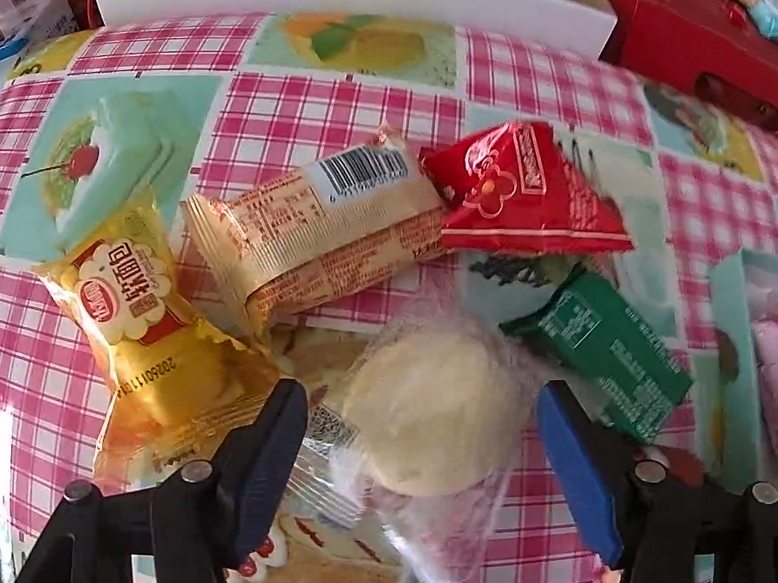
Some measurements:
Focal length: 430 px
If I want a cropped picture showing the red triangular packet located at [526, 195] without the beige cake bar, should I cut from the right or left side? left
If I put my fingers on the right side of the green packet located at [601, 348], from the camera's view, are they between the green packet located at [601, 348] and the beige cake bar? no
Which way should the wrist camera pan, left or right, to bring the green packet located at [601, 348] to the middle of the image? right
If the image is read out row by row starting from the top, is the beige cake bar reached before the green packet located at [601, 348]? yes
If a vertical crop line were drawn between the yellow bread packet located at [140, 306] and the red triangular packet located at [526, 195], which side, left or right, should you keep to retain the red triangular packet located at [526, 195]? right
